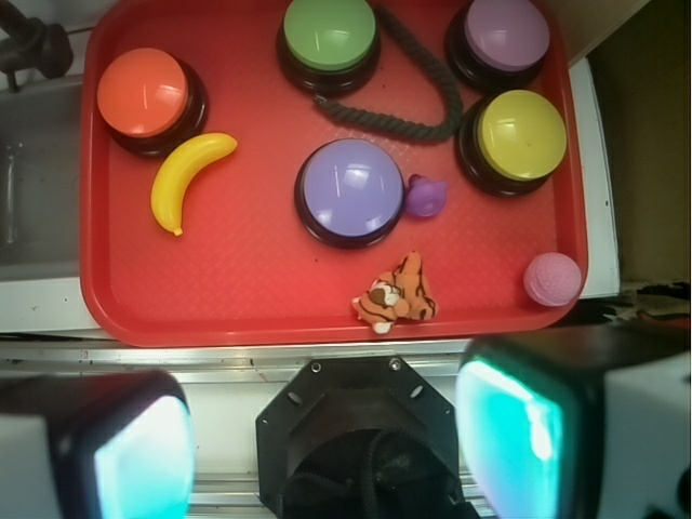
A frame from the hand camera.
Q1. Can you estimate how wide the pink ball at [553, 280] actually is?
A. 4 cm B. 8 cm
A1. A.

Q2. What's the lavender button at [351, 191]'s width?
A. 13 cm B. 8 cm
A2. B.

